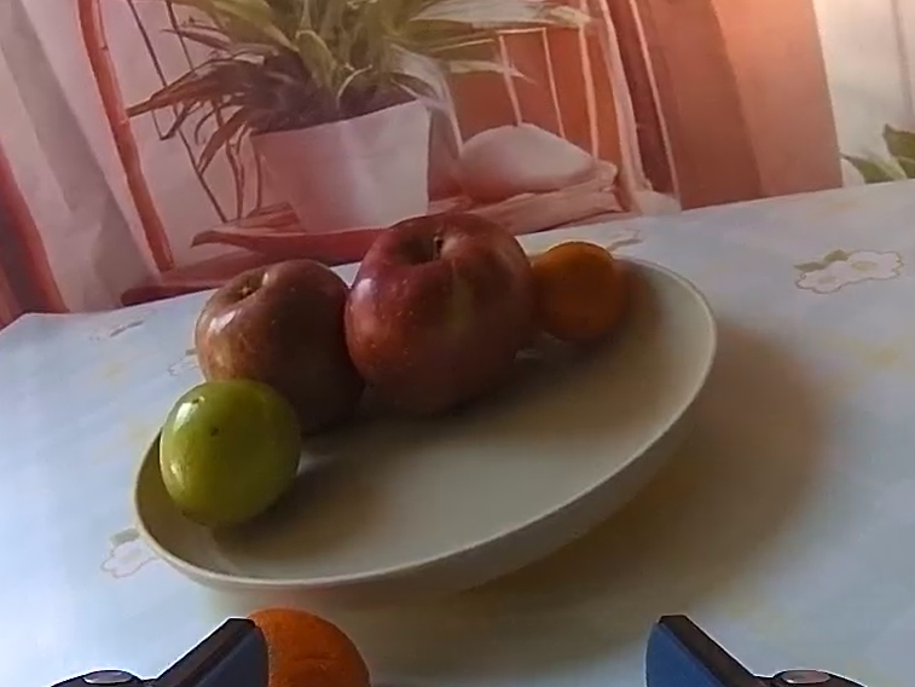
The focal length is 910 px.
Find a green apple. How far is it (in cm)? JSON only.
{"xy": [231, 434], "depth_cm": 26.9}
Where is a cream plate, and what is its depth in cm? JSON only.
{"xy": [399, 506], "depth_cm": 27.3}
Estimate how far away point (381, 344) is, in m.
0.289
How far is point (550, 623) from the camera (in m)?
0.217
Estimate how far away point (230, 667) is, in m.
0.112
